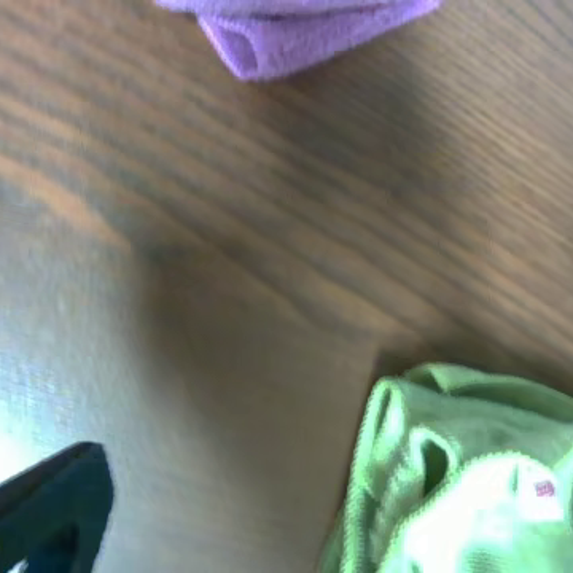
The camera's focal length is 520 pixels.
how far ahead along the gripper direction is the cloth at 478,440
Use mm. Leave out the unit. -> 78
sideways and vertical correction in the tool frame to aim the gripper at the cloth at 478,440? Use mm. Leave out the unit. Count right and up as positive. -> [53, -64]
